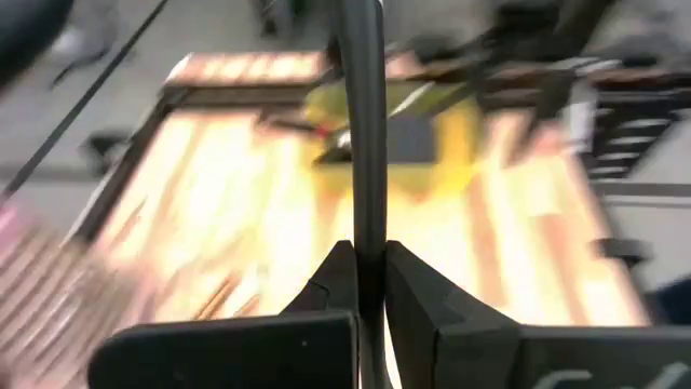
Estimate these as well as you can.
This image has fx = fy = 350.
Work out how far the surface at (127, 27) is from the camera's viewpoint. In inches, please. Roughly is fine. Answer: 108
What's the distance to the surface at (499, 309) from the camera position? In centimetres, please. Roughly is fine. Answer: 44
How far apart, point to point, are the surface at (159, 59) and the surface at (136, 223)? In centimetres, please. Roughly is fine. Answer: 237
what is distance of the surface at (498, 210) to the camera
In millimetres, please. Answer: 535
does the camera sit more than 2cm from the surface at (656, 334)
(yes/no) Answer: yes
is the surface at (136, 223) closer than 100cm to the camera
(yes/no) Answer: yes
